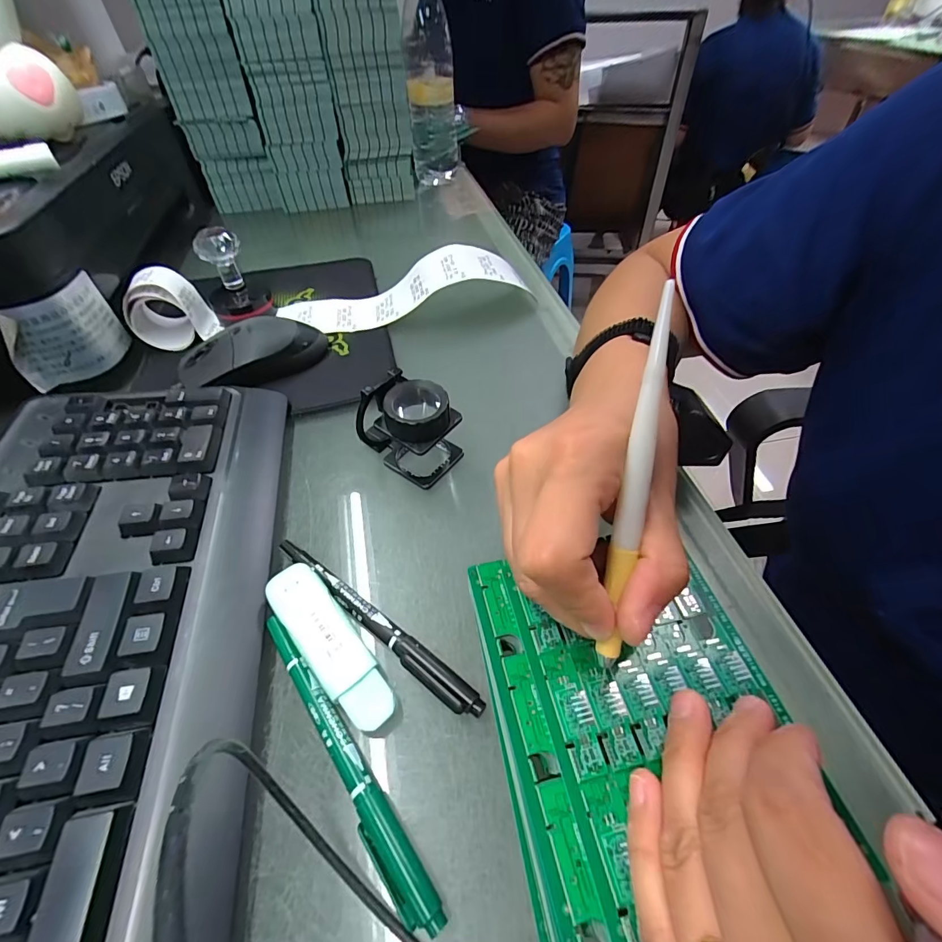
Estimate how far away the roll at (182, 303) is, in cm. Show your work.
Edges: (136, 273), (191, 346)
Real span parallel to the image plane ≈ 8.1 cm
Apparent span = √((191 - 136)² + (346 - 273)²) = 91 px
Focal length ≈ 430 px
Depth = focal length × real span / apparent span = 430 × 8.1 / 91 = 38.3 cm
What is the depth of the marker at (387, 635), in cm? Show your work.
Edges: (288, 540), (480, 717)
Real span parallel to the image plane ≈ 13.1 cm
Apparent span = √((480 - 288)² + (717 - 540)²) = 261 px
Depth = focal length × real span / apparent span = 430 × 13.1 / 261 = 21.6 cm
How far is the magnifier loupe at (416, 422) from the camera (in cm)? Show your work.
Edges: (363, 389), (447, 473)
Real span parallel to the image plane ≈ 7.6 cm
Apparent span = √((447 - 363)² + (473 - 389)²) = 119 px
Depth = focal length × real span / apparent span = 430 × 7.6 / 119 = 27.5 cm
